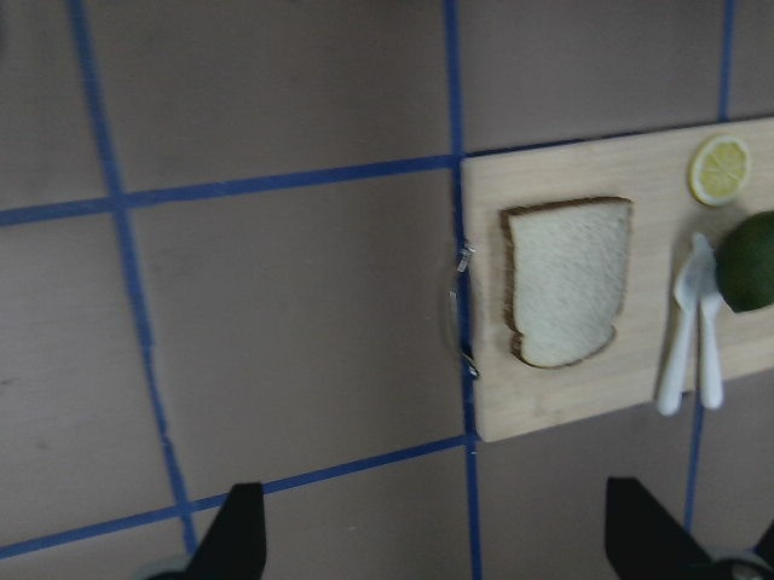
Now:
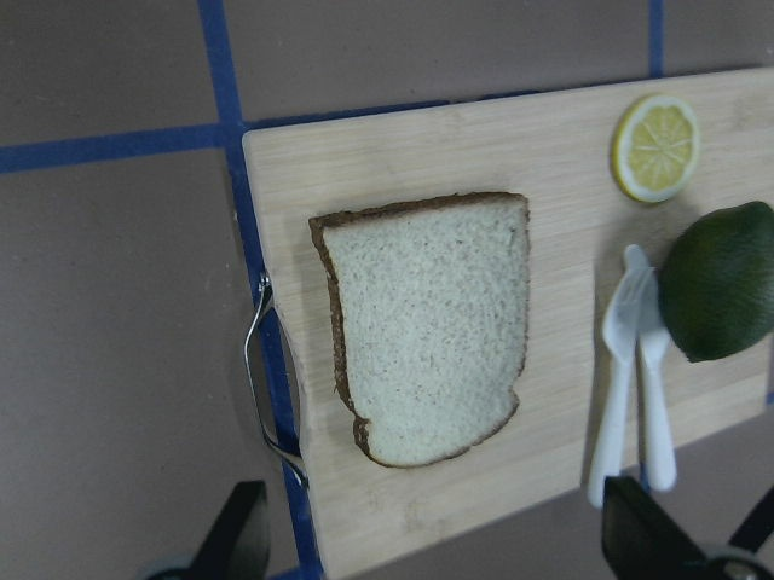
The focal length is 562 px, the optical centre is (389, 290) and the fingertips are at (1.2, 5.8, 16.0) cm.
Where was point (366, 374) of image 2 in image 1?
[524, 306]
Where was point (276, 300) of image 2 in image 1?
[474, 259]
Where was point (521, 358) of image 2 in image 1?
[619, 303]
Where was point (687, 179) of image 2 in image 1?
[740, 190]
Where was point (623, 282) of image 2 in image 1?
[691, 258]
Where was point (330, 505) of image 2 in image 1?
[491, 391]
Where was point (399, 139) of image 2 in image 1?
[555, 164]
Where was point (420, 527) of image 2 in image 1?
[543, 413]
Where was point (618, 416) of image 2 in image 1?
[682, 350]
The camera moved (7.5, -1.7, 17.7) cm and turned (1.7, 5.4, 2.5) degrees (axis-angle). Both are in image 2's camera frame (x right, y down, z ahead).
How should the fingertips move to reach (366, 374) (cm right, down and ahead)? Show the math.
In image 1: (524, 306)
Lens distortion: small
With the camera's turn undone = (524, 306) rotated by (-1.7, -5.4, -2.5) degrees = (470, 318)
Disparity in x = 470 − 366 = 104 px
Pixels from centre = 470 − 389 = 81 px
Depth = (focal length × move right − pixels from centre × move ahead) / disparity = (562 × 7.5 − 81 × 17.7) / 104 = (4215 − 1433.7) / 104 = 2781.3 / 104 = 26.7 cm
Right of the camera = (x − centre x) × depth / focal length = (366 − 389) × 26.7 / 562 = -1.1 cm
Down from the camera = (y − centre y) × depth / focal length = (374 − 290) × 26.7 / 562 = 4.0 cm
Offset = (right, down, depth) − fingertips = (-1.1, 4.0, 26.7) − (1.2, 5.8, 16.0) = (-2.3, -1.8, 10.7) cm
Between the fingers? no
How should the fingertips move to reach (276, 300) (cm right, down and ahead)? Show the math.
In image 1: (474, 259)
Lens distortion: small
With the camera's turn undone = (474, 259) rotated by (-1.7, -5.4, -2.5) degrees = (419, 273)
Disparity in x = 419 − 276 = 143 px
Pixels from centre = 419 − 389 = 30 px
Depth = (focal length × move right − pixels from centre × move ahead) / disparity = (562 × 7.5 − 30 × 17.7) / 143 = (4215 − 531) / 143 = 3684 / 143 = 25.8 cm
Right of the camera = (x − centre x) × depth / focal length = (276 − 389) × 25.8 / 562 = -5.2 cm
Down from the camera = (y − centre y) × depth / focal length = (300 − 290) × 25.8 / 562 = 0.5 cm
Offset = (right, down, depth) − fingertips = (-5.2, 0.5, 25.8) − (1.2, 5.8, 16.0) = (-6.4, -5.3, 9.8) cm
Between the fingers? no
